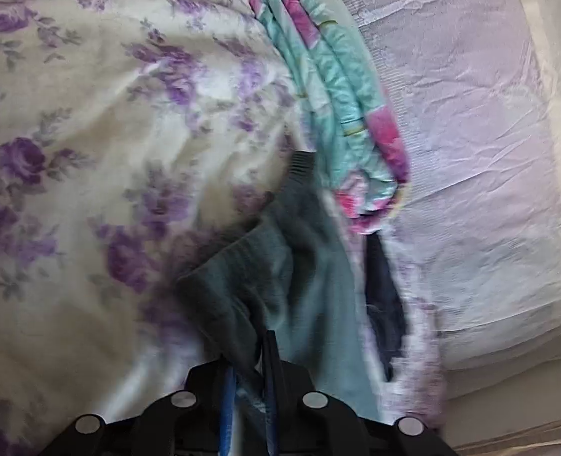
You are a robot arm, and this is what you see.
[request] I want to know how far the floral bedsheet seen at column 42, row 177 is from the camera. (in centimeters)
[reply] approximately 6.3 cm
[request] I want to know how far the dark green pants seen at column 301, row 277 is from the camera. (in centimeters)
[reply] approximately 17.9 cm
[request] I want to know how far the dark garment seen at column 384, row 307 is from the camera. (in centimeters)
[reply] approximately 50.8 cm
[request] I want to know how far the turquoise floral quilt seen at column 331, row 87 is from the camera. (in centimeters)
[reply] approximately 34.9 cm
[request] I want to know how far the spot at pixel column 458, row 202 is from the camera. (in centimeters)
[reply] approximately 75.4 cm
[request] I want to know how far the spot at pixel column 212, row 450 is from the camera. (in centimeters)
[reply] approximately 5.8 cm
